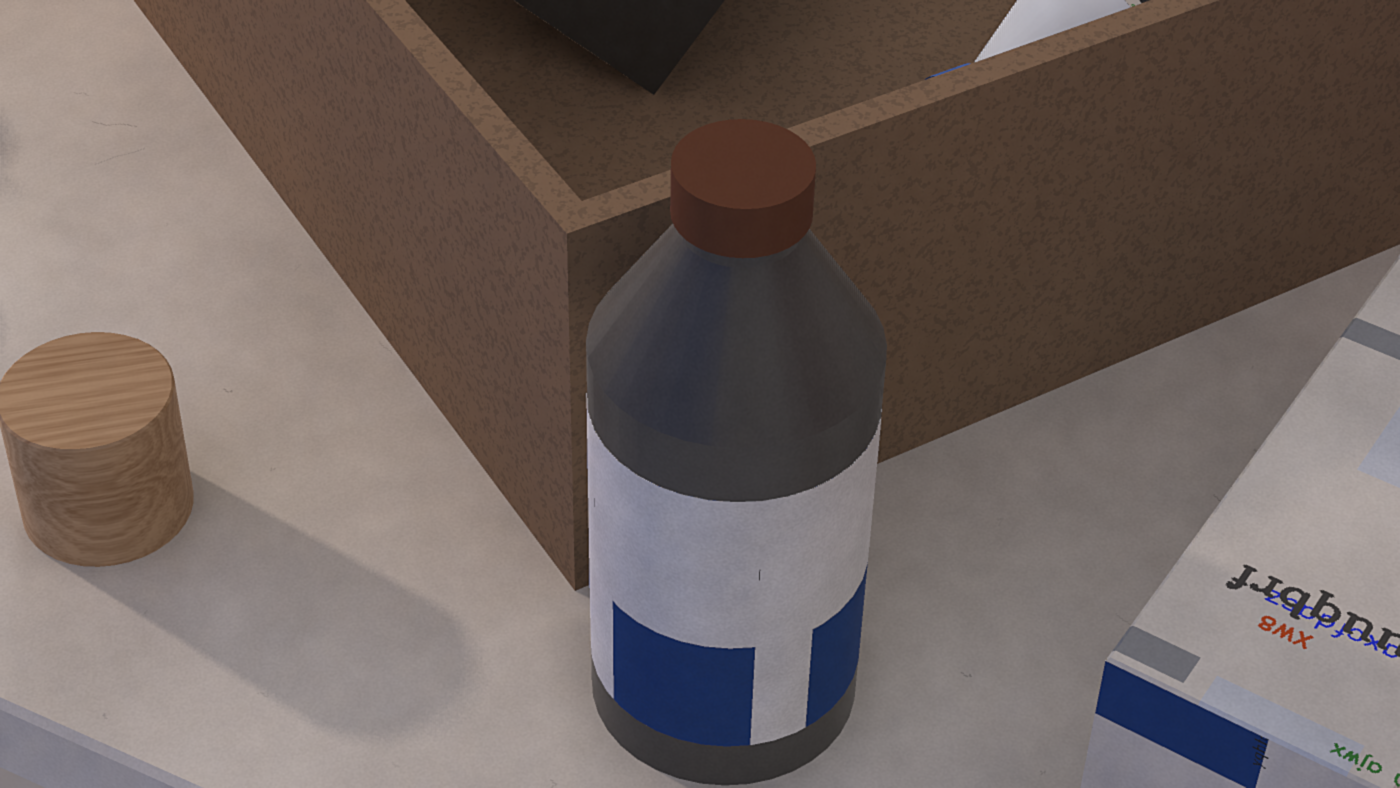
In camera coordinates, the bottle at (731, 471) has a depth of 536 mm.
The camera sees the cylinder at (96, 448) at a depth of 629 mm.
From the viewpoint of this photo, the spot at (702, 617) is 568 mm away.
The distance from the camera to the spot at (601, 178) is 774 mm.
